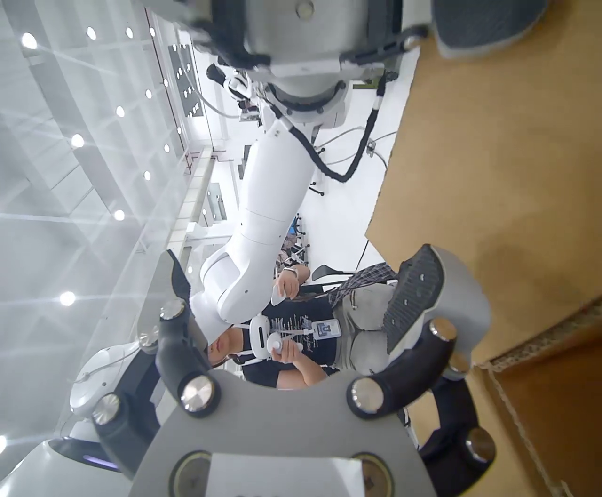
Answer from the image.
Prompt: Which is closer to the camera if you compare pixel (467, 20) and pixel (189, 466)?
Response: pixel (189, 466)

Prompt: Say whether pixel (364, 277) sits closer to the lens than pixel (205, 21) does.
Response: no

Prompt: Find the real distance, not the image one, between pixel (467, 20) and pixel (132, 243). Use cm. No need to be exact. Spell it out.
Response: five hundred ninety-six centimetres

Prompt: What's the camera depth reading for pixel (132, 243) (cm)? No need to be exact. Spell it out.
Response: four hundred eighty-four centimetres

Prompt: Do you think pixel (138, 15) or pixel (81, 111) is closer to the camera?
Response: pixel (81, 111)

